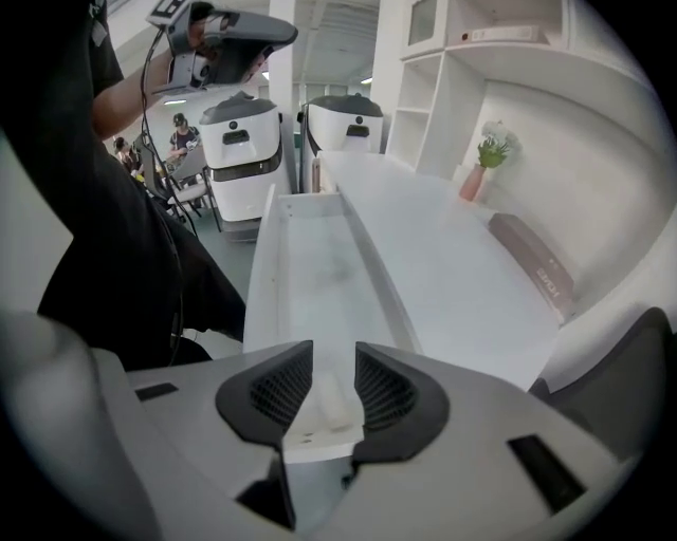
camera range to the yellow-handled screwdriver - not in frame
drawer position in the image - (308,264)
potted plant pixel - (472,179)
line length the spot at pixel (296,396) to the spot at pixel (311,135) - 1377 mm
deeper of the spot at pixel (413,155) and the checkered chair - not in the image
